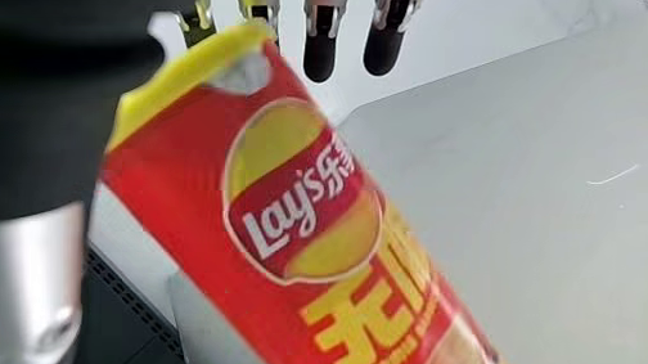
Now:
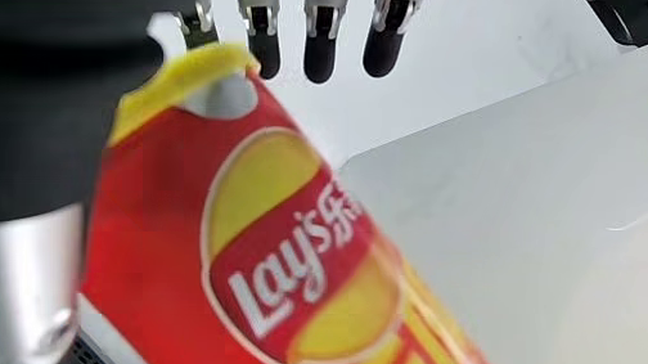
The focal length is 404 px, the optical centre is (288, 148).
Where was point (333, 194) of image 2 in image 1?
[331, 155]
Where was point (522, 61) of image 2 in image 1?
[543, 11]
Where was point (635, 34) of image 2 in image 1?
out of view
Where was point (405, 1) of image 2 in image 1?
on the gripper
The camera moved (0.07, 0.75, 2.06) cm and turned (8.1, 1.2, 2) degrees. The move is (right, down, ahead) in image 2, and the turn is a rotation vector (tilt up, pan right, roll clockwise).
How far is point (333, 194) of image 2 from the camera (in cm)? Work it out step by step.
Same point in image 1: (331, 155)
Lens distortion: small
Without the rotation = (331, 155) rotated by (-8.1, -1.2, -2) degrees = (324, 211)
Disparity in y = 211 − 194 = 17 px
Pixels from centre = 211 − 148 = 63 px
Depth = (focal length × move down − pixels from centre × move ahead) / disparity = (404 × 0.75 − 63 × 2.06) / 17 = (303 − 129.78) / 17 = 173.22 / 17 = 10.2 cm
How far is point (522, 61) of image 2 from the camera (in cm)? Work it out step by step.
Same point in image 1: (543, 11)
Lens distortion: small
Without the rotation = (543, 11) rotated by (-8.1, -1.2, -2) degrees = (518, 65)
Disparity in x = 518 − 522 = -4 px, too small to triangulate
Depth ≈ 95.8 cm
